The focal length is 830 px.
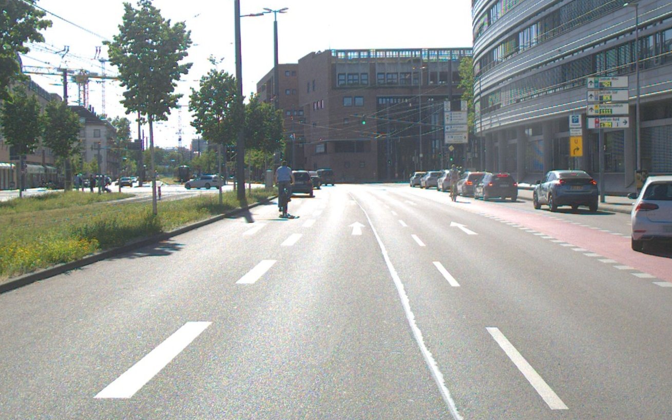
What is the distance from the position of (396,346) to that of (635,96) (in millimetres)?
35322

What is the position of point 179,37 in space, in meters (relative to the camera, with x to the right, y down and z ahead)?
(-4.35, -4.57, 23.18)

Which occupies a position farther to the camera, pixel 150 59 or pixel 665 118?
pixel 665 118

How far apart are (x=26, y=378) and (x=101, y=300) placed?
3933 millimetres

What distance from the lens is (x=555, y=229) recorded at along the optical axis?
20.7 metres

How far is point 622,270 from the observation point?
12710 millimetres

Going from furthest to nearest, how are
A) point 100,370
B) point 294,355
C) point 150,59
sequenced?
point 150,59, point 294,355, point 100,370

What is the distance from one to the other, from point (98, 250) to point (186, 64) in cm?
1054

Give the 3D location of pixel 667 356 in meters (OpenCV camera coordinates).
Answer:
(2.82, 1.19, 6.98)

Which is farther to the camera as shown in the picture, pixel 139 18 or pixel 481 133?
pixel 481 133

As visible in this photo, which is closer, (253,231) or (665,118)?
(253,231)

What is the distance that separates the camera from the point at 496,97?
63644mm

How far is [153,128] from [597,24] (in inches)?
1102

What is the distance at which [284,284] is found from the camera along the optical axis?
38.1ft

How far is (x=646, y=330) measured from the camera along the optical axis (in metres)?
8.07

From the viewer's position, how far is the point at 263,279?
39.6 ft

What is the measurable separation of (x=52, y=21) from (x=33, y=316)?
18.2ft

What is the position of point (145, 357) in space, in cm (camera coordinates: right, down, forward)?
(-159, 117, 710)

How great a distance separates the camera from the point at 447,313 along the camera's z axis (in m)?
9.13

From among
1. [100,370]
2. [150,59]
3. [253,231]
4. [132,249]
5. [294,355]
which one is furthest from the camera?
[150,59]

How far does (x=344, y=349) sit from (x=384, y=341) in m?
0.55

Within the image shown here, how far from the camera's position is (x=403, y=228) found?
71.1 ft

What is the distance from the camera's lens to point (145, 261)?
47.2 feet
